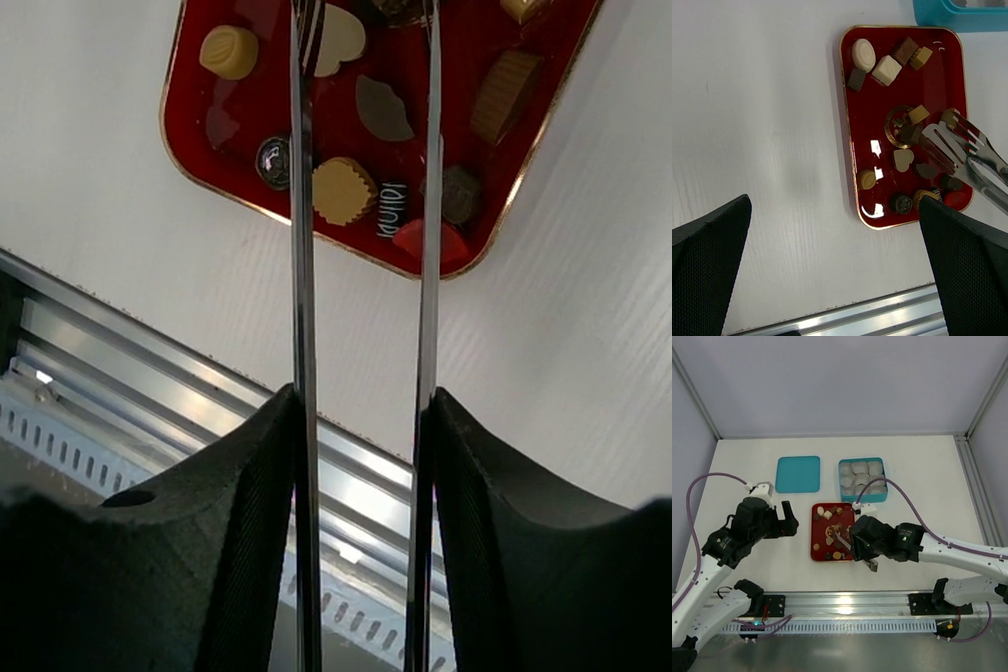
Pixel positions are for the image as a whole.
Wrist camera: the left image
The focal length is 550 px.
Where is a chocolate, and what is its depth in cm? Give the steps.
Pixel: (340, 191)
Edges: (317, 168), (364, 214)
Apparent size = sqrt((364 - 317)^2 + (214 - 168)^2) = 66 px
Physical size ≈ 2.9 cm
Distance = focal length * physical size / apparent size = 550 * 2.9 / 66 = 24.2 cm
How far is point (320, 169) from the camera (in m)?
0.240
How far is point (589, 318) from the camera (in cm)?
24.5
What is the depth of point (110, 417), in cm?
34.1
